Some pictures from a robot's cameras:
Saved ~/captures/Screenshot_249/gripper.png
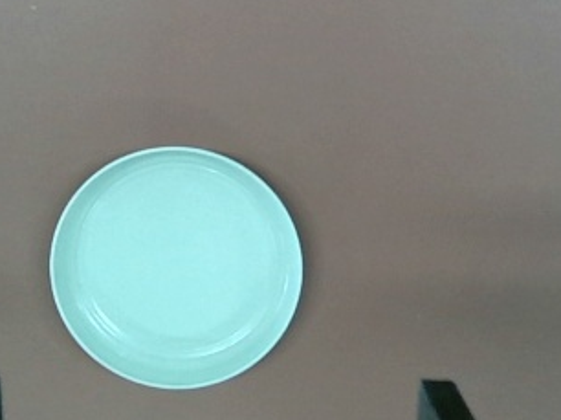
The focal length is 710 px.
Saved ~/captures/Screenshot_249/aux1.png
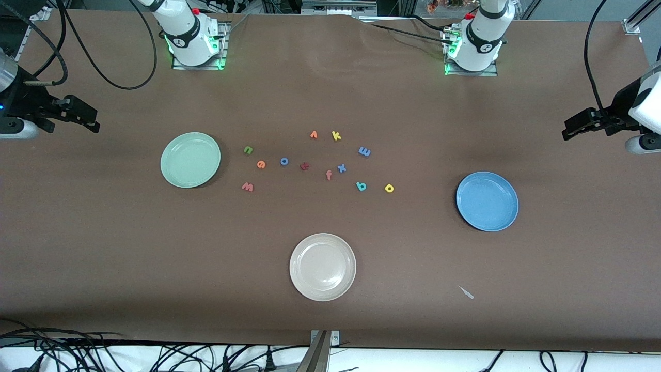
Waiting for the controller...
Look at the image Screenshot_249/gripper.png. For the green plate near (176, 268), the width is 20.0 centimeters.
